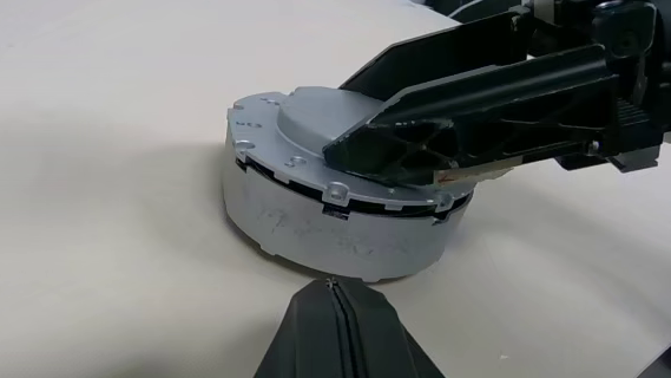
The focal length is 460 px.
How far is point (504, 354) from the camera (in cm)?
15.1
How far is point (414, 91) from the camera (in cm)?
11.8
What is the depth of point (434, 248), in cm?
15.3
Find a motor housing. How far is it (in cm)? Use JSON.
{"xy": [329, 238], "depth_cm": 14.1}
